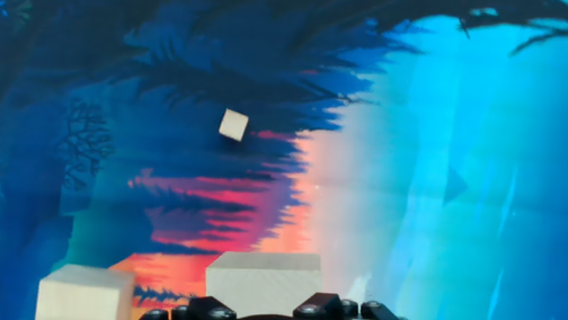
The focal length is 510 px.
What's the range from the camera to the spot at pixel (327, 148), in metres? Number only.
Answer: 0.453
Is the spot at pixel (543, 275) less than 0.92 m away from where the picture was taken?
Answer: Yes
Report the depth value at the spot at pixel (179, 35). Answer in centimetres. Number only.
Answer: 44.0
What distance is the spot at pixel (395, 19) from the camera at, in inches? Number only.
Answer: 18.0
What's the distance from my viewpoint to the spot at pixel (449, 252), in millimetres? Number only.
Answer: 464
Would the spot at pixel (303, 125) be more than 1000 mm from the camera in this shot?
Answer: No
